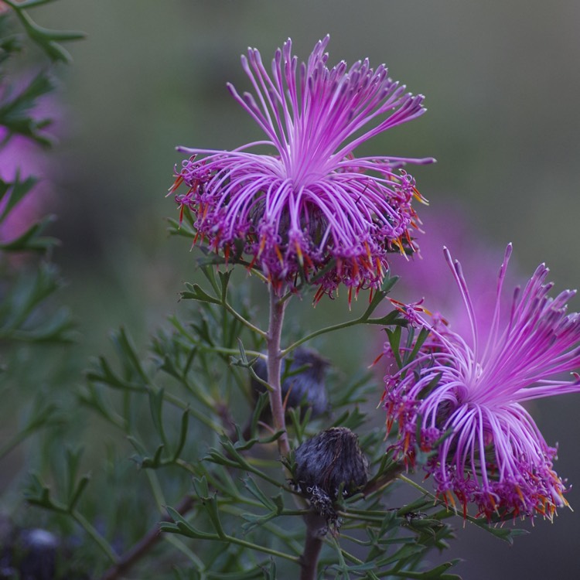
Operator: To grasp the dark cone at stem tip located at 300,382, what opening width is needed?
Robot: 0.6 in
Operator: Would you mind estimating how wide the purple spiky flower located at 309,175 is?
Robot: 2.1 in
Operator: depth of the dark cone at stem tip located at 300,382
Robot: 11.3 in
